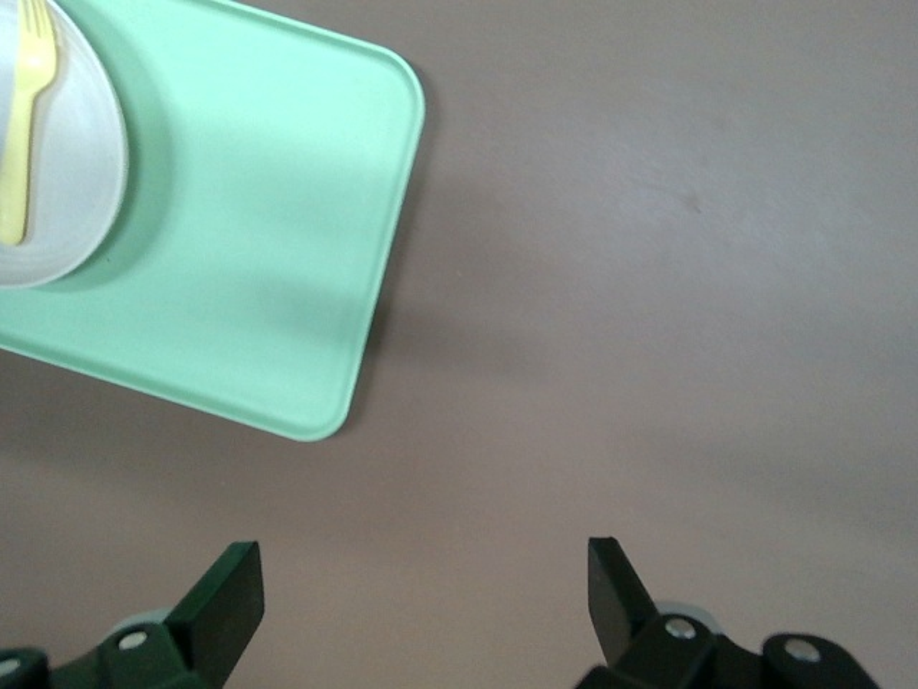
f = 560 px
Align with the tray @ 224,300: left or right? left
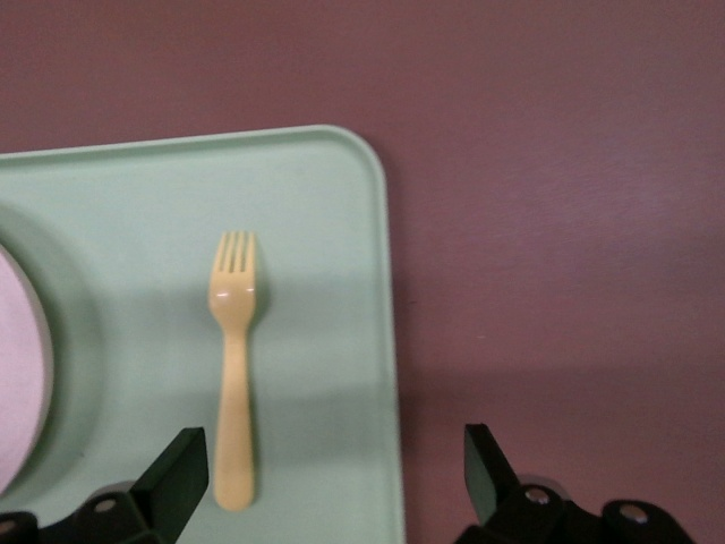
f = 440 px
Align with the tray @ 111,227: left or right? left
